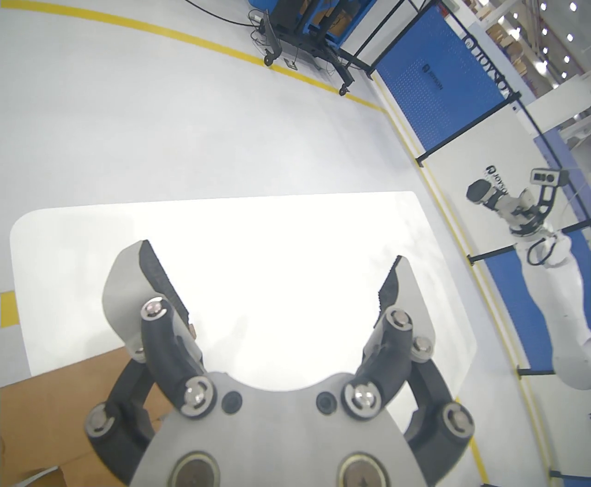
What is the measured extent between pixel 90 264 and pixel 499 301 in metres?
3.645

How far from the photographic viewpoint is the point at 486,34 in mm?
2285

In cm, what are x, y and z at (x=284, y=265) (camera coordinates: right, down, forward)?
(0.4, 3.1, 36.9)

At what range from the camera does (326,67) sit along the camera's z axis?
2378 mm

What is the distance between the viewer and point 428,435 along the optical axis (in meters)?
0.062

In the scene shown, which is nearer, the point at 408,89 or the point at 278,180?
the point at 278,180

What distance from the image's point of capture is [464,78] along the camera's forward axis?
228.5 cm

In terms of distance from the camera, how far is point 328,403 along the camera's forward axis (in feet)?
0.193

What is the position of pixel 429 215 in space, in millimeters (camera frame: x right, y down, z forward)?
(1709, -373, 2517)

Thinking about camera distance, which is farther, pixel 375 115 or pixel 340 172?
pixel 375 115

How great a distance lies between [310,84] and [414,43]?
185.6 cm

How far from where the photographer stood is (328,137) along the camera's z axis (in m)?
1.850

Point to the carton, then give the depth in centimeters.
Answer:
[56,406], 17.1 centimeters

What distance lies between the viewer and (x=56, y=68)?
2.762 feet

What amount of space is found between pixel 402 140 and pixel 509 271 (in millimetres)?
2039

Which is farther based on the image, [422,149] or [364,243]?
[422,149]

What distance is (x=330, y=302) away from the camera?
1.320ft

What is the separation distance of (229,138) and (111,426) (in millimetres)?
1377
